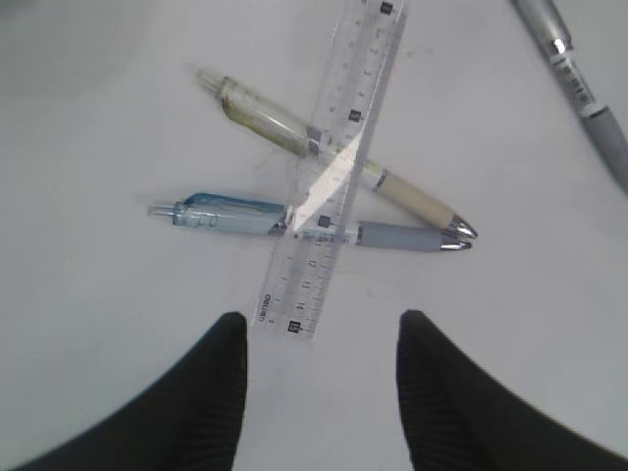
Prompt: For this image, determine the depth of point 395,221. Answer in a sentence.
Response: It's 23.0 cm away.

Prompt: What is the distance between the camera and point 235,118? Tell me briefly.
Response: Around 21.9 cm.

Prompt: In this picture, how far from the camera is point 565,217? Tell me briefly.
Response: 23.7 cm, roughly.

